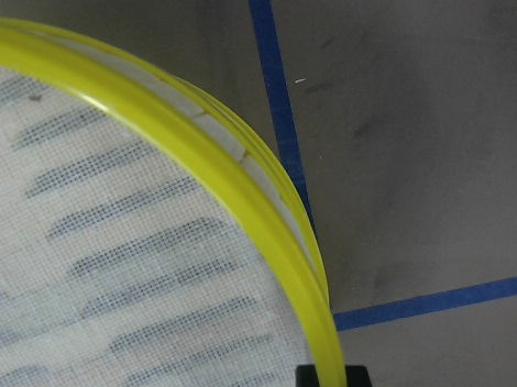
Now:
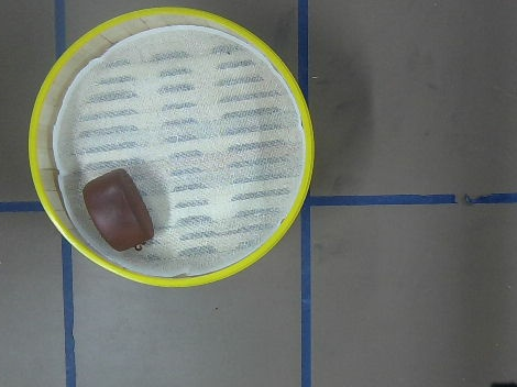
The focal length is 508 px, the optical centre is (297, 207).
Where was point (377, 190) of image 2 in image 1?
[461, 279]
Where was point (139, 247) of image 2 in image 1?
out of view
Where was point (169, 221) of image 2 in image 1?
out of view
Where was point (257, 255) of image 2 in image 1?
out of view
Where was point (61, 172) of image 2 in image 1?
out of view
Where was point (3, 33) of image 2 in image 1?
out of view
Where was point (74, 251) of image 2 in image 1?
out of view
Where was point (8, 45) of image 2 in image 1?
out of view
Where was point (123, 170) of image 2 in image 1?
out of view
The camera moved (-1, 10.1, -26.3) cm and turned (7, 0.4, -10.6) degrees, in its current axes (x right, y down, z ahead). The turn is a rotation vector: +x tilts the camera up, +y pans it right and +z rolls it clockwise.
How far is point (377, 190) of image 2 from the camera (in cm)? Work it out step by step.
In image 1: (461, 279)
Lens distortion: small
With the camera's turn undone = (461, 279) rotated by (-7, -0.4, 10.6) degrees = (440, 373)
Parallax in y = 373 - 190 = 183 px
Pixels from centre = 373 - 207 = 166 px
Depth = (focal length * move down - pixels from centre * move ahead) / parallax = (508 * 10.1 - 166 * (-26.3)) / 183 = (5130.8 - (-4365.8)) / 183 = 9496.6 / 183 = 51.9 cm
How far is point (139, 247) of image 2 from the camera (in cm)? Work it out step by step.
In image 1: out of view, so can't triangulate
Depth ~ 42.9 cm
